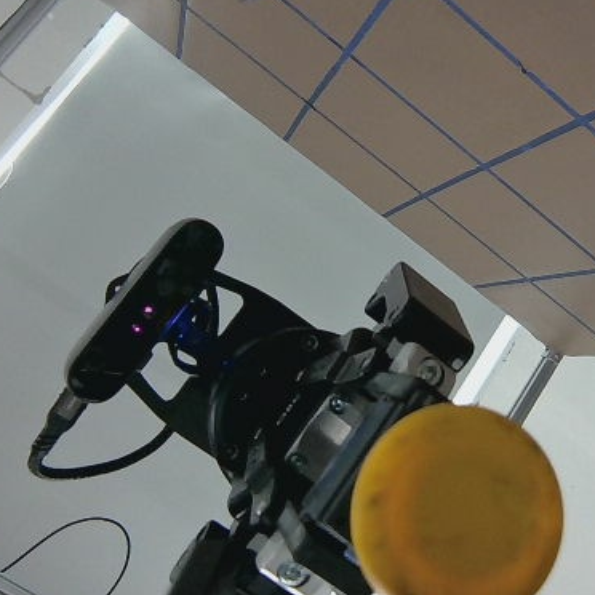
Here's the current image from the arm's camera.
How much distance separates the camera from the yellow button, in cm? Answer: 14.3 centimeters
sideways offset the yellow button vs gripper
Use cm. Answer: 0.1 centimeters to the right
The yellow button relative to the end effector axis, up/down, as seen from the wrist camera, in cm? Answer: 1.9 centimeters up
